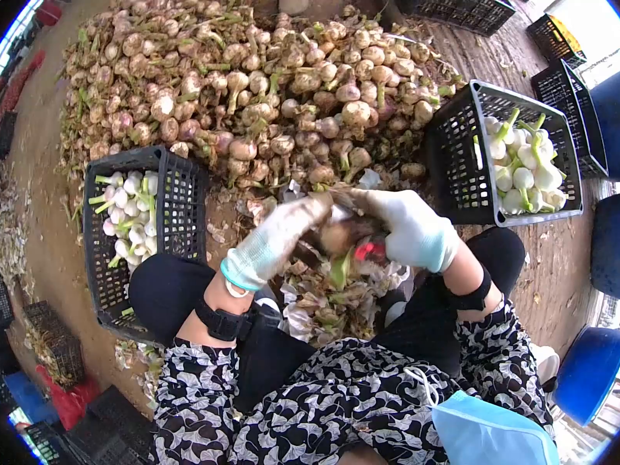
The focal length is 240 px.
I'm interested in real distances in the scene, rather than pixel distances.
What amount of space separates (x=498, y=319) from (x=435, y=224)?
0.158 metres

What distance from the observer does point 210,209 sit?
2.035 feet

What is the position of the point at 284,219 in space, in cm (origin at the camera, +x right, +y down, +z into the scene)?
(-2.6, -1.3, 24.1)

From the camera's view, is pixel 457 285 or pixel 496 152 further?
pixel 496 152

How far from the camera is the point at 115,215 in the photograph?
0.483m

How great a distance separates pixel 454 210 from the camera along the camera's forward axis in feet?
1.624

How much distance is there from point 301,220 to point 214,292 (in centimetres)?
12.4

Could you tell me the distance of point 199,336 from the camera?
23.2cm

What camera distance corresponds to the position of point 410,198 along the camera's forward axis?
0.232 m

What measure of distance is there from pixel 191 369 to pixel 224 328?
0.237 ft

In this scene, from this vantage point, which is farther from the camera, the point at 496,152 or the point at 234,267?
the point at 496,152

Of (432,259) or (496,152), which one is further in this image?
(496,152)

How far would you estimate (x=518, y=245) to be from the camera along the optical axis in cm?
30.0

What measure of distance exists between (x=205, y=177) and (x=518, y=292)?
1032 mm

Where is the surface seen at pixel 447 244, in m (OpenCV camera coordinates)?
(0.139, 0.013, 0.214)

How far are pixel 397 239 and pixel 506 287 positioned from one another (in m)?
0.276

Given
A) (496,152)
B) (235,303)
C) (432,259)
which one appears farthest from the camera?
(496,152)

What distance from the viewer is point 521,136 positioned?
368 millimetres

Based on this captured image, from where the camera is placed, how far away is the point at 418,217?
0.721ft

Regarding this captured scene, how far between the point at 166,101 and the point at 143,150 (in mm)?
139

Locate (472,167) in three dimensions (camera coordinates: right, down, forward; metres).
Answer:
(0.324, -0.128, 0.383)

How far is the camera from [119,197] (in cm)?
46.8

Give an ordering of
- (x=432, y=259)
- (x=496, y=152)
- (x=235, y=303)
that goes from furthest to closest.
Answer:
(x=496, y=152) → (x=235, y=303) → (x=432, y=259)
